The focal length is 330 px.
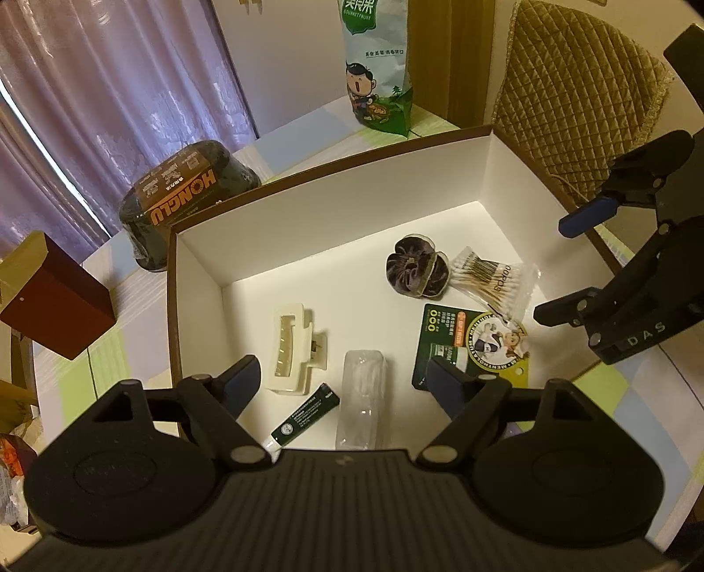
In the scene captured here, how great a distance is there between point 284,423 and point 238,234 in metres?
0.185

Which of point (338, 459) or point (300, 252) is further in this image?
point (300, 252)

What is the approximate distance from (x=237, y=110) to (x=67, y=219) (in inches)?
34.98

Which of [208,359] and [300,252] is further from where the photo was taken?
[300,252]

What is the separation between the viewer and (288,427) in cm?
26.8

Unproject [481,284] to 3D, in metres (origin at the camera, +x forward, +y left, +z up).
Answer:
(0.302, -0.133, -0.002)

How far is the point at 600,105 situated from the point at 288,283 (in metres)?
0.774

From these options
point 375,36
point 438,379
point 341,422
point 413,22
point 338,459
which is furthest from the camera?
point 413,22

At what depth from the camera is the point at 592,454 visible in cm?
4.9

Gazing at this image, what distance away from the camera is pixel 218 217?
28.7 centimetres

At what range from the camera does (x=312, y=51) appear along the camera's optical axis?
628 mm

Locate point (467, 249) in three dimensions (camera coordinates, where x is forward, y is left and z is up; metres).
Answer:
(0.315, -0.123, 0.032)

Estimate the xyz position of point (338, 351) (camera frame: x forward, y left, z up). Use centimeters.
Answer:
(31.5, 0.6, -6.8)

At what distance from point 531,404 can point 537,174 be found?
10.05 inches

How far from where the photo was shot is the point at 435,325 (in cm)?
31.3

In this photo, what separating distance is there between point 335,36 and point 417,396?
65.5 cm

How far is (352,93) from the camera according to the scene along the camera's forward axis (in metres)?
0.450

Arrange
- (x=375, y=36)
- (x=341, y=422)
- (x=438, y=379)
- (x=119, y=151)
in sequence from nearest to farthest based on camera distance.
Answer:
(x=438, y=379), (x=341, y=422), (x=375, y=36), (x=119, y=151)

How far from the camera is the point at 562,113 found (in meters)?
0.599

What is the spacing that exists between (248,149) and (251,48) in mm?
637

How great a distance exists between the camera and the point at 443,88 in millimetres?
724

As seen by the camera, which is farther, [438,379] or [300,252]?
[300,252]

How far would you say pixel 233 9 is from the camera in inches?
28.16
